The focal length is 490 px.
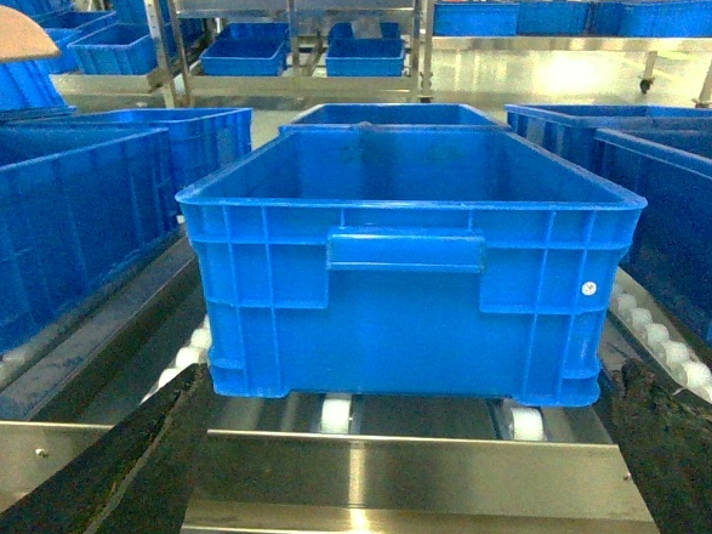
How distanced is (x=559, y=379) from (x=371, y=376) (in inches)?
5.46

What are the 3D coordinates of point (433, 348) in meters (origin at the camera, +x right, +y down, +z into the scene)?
(0.057, 0.060, 0.355)

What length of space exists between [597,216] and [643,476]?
0.251m

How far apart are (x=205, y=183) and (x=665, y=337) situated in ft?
1.508

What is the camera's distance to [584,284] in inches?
12.86

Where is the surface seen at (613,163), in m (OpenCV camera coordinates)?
(0.350, -0.142, 0.656)

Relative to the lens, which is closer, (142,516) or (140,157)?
(142,516)

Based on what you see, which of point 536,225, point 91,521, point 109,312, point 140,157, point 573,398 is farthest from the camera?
point 140,157

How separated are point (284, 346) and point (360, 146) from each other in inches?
17.19

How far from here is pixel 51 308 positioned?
0.493 meters

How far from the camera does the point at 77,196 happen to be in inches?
21.15

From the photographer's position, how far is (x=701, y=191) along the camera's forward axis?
1.500 feet

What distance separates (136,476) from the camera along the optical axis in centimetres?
7.4

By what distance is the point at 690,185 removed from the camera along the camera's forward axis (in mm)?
473

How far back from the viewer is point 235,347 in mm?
366

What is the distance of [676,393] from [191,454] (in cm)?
9.0

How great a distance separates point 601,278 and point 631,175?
35.4cm

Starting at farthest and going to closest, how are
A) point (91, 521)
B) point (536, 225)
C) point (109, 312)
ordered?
point (109, 312) > point (536, 225) > point (91, 521)

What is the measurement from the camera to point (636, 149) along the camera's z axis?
1.845ft

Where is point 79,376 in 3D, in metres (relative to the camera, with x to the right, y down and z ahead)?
(-0.233, 0.093, 0.409)

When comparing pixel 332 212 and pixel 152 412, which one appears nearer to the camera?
pixel 152 412

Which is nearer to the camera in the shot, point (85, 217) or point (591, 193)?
point (591, 193)

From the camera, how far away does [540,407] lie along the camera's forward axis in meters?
0.399
